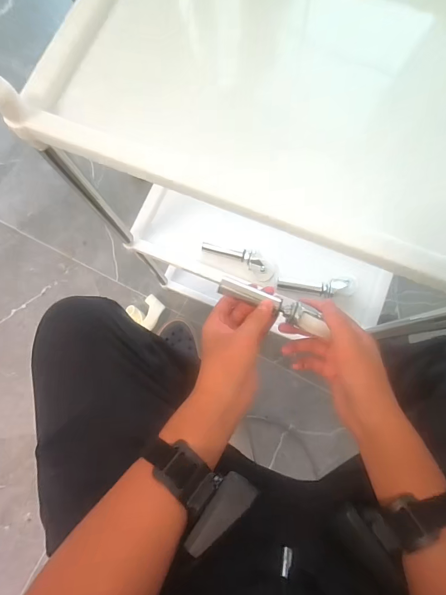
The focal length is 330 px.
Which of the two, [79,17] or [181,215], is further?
[181,215]

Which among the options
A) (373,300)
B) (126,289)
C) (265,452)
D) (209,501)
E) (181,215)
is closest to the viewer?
(209,501)

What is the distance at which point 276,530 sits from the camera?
1.093 feet

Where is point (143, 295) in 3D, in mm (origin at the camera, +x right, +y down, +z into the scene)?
(-215, -4, 895)

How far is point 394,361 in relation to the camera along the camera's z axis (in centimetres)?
53.0

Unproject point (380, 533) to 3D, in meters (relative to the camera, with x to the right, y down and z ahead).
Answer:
(0.139, 0.208, 0.294)

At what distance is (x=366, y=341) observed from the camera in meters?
0.330

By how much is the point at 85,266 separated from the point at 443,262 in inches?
34.33

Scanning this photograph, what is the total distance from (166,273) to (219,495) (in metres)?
0.631

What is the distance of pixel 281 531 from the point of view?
13.12 inches

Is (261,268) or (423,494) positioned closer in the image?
(423,494)

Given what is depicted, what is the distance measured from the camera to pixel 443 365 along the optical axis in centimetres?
43.6

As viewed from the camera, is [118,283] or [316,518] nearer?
[316,518]

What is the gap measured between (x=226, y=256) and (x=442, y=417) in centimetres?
38.2

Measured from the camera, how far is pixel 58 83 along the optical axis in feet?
0.990

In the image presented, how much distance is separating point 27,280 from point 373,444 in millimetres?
932

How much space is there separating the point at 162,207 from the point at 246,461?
445mm

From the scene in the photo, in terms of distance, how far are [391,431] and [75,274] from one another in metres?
0.852

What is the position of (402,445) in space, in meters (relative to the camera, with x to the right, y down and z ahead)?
(0.163, 0.134, 0.303)

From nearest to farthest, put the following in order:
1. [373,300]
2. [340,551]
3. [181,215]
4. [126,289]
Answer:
[340,551] → [373,300] → [181,215] → [126,289]

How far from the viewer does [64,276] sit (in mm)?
920

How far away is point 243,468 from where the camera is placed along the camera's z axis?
0.363 metres

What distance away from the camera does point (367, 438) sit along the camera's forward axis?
0.315m
